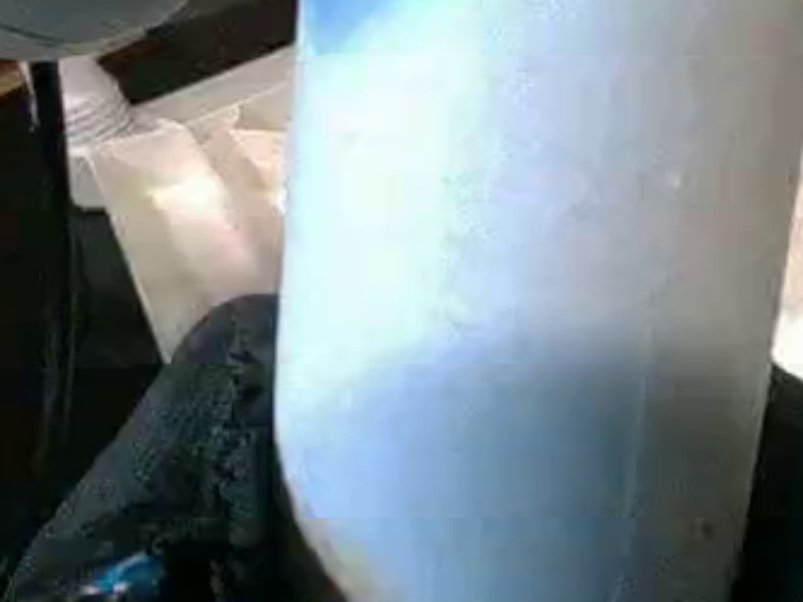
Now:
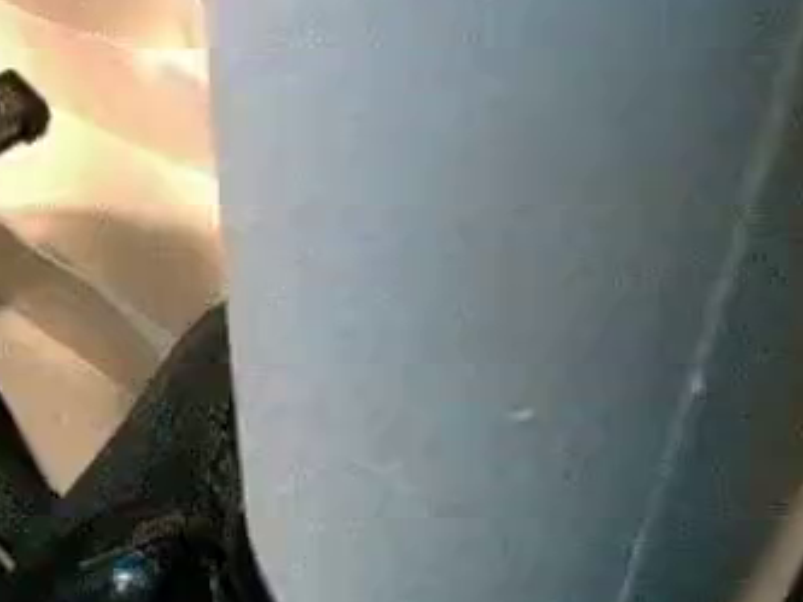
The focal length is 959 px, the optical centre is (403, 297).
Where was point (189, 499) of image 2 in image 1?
on the gripper
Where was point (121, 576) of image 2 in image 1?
on the gripper
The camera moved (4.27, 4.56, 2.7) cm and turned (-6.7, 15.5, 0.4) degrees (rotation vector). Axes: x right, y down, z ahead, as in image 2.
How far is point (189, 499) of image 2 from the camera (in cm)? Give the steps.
Same point in image 1: it moves with the camera, so can't triangulate
Depth by eye ≈ 7.3 cm
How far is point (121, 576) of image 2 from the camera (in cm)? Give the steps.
Same point in image 1: it moves with the camera, so can't triangulate
Depth by eye ≈ 6.7 cm
